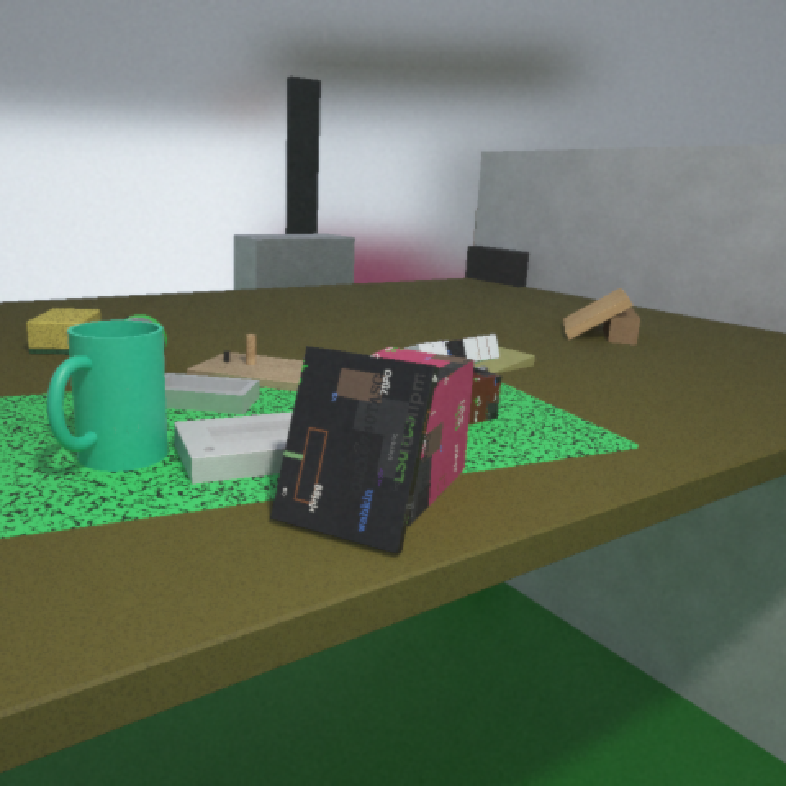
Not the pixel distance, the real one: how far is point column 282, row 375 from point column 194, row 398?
4.8 in
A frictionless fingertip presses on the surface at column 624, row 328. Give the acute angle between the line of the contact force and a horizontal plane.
0°
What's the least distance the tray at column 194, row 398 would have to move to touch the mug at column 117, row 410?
3.3 in
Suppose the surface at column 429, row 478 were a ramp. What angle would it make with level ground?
90°
